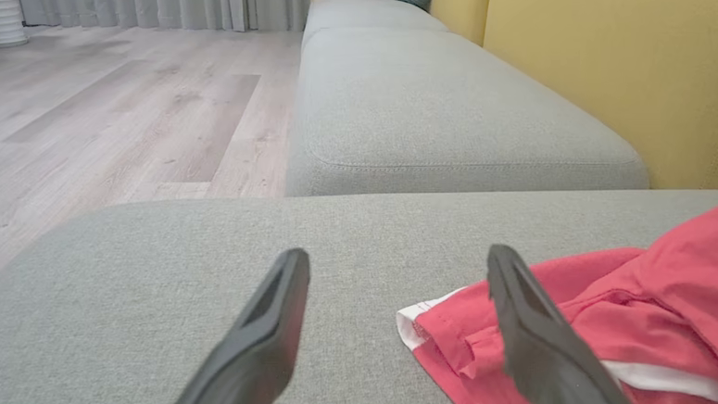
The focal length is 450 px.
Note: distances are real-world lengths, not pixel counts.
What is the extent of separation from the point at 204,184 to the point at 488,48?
3.347ft

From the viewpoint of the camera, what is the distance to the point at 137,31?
334.7cm

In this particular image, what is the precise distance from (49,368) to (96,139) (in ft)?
4.879

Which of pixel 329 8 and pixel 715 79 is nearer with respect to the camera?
pixel 715 79

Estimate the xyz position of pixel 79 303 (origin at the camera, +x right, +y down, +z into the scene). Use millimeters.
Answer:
(-196, 71, 326)

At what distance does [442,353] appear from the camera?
262 mm

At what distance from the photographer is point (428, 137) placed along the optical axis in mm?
668

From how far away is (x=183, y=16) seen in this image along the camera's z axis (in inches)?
137.43

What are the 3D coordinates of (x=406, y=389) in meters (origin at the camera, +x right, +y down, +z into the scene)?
(0.026, 0.105, 0.247)

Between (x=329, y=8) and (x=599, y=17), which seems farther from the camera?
(x=329, y=8)

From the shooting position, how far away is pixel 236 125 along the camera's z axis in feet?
5.630

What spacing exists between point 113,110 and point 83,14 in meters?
2.213

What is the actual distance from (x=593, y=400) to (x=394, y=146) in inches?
23.68

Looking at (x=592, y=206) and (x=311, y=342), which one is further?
(x=592, y=206)

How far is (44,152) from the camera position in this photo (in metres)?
1.468

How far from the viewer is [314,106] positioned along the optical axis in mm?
825

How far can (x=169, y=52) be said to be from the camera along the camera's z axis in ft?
9.153

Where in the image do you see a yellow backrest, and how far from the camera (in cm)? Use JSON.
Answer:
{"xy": [711, 44], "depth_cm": 60.8}
